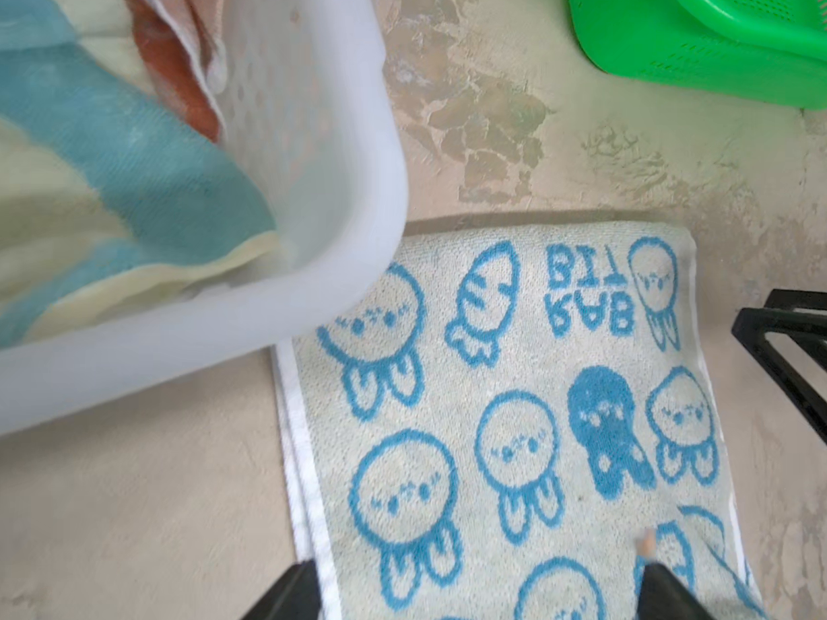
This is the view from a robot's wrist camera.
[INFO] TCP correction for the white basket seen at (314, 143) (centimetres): left by 5 and up by 6
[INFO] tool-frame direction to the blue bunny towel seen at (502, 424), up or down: down
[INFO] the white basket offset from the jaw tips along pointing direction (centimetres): 7
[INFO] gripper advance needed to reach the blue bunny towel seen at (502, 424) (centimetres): 12
